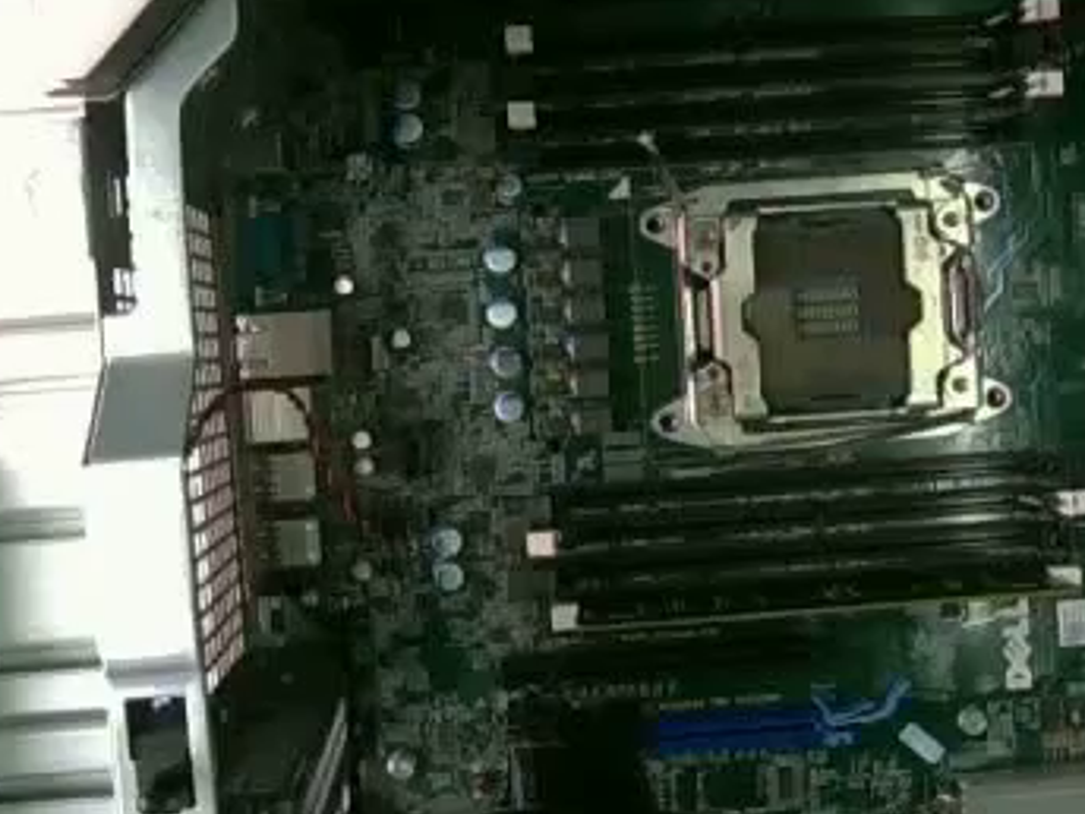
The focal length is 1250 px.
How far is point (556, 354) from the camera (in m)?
0.351
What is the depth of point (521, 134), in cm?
33.6
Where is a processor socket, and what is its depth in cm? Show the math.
Location: (827, 291)
Endpoints: (679, 320), (975, 301)
Apparent size = sqrt((975 - 679)^2 + (320 - 301)^2) = 297 px
Physical size: about 8.4 cm
Distance from the camera = focal length * physical size / apparent size = 1250 * 8.4 / 297 = 35.4 cm
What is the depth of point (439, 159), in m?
0.348
